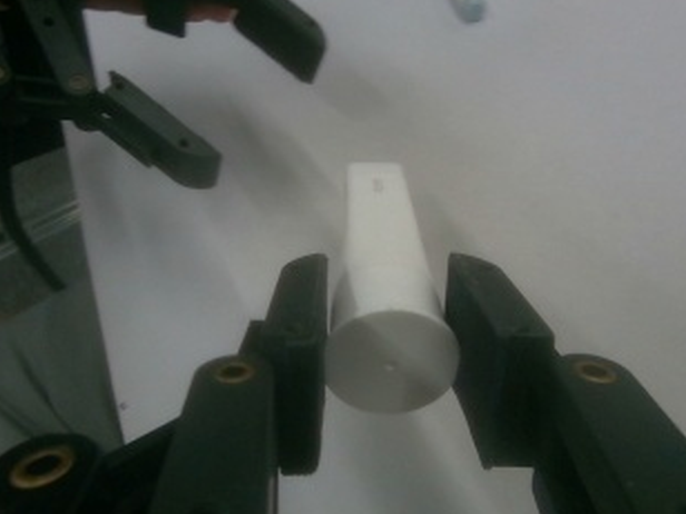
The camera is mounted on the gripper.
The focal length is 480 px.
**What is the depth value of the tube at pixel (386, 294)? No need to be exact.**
8cm

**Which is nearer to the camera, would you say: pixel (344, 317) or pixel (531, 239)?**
pixel (344, 317)

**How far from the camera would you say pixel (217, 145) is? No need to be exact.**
25cm

